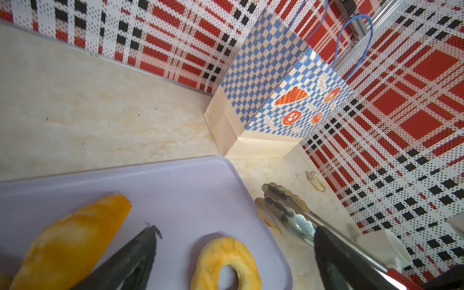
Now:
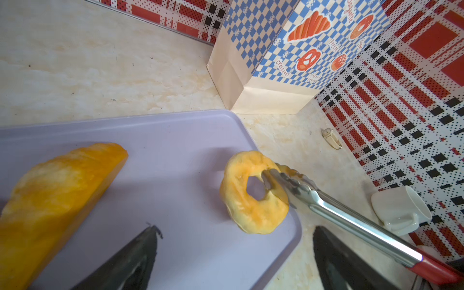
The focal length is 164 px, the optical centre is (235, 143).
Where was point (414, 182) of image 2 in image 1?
[393, 224]
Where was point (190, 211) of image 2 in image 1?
[186, 262]
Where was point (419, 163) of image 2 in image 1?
[395, 206]
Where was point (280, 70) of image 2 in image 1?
[268, 125]
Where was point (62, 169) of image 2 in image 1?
[81, 228]
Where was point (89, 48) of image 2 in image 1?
[101, 101]
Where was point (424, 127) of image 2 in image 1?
[394, 172]
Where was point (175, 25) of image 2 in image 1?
[176, 77]
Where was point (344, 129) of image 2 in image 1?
[327, 171]
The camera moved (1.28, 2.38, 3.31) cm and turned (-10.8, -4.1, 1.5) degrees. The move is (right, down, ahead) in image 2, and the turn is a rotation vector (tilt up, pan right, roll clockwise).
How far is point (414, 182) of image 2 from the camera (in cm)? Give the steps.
In image 1: (393, 224)
Lens distortion: small
Without the rotation = (393, 224) rotated by (10.8, 4.1, -1.5) degrees = (406, 189)
Shift in x = 406 - 414 = -8 px, too small to triangulate
Estimated depth ≈ 52.2 cm
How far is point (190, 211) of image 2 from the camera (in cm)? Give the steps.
In image 1: (186, 262)
Lens distortion: small, but non-square pixels can throw off triangulation
Estimated depth ≈ 21.7 cm
